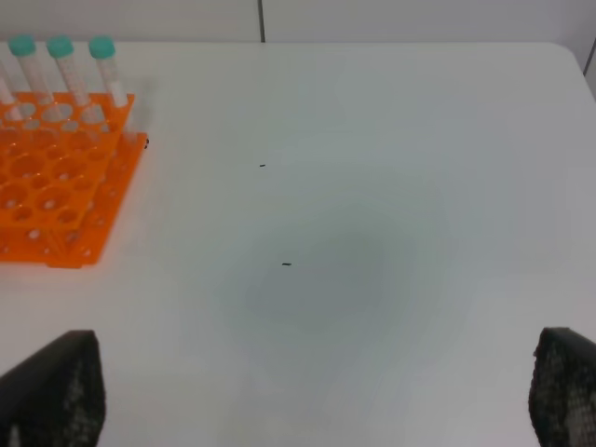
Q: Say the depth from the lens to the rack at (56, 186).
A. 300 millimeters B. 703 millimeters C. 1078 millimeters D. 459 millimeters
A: D
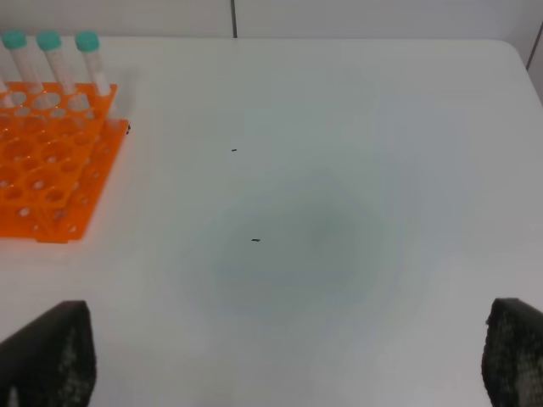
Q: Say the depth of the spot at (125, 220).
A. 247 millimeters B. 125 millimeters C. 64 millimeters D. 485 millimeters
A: D
